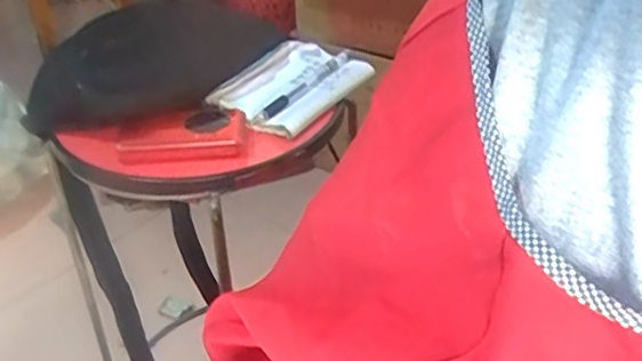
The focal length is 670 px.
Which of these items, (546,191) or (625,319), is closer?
(625,319)

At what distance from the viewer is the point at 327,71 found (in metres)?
0.682

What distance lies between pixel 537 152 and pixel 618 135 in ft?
0.120

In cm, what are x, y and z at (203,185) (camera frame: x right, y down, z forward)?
(-9.8, 0.4, 56.6)

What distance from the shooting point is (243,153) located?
584mm

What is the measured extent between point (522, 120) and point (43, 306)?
1.155 meters

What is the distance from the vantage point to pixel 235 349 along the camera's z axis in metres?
0.403

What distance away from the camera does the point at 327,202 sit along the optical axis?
407mm

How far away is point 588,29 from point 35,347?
3.964 feet

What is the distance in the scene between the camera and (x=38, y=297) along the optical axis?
123.4cm

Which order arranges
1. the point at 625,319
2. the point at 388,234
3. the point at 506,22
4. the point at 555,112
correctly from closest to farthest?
the point at 625,319 < the point at 555,112 < the point at 506,22 < the point at 388,234

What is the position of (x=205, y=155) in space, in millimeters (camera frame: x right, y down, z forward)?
(-100, -21, 579)

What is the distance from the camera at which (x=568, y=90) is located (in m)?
0.257

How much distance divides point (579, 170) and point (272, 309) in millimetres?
173

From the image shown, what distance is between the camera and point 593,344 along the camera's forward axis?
24.2 centimetres

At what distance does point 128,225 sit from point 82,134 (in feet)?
2.046

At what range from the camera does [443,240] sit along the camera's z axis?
0.305 meters

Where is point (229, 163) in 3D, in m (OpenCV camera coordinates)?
(-0.079, -0.014, 0.575)

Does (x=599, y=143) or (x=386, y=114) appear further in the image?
(x=386, y=114)

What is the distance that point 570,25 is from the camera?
259 mm

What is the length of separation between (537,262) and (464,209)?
0.046 m

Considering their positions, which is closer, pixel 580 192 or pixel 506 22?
pixel 580 192

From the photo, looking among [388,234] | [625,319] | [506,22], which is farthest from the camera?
[388,234]
